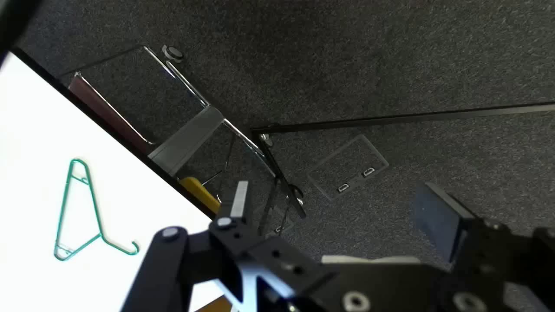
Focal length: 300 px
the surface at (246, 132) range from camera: 1.39 m.
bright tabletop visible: Yes.
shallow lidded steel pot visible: No.
